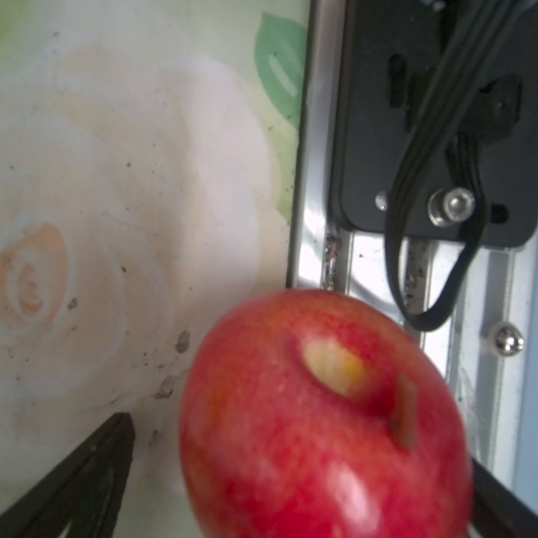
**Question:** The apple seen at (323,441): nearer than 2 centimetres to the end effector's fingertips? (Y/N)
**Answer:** N

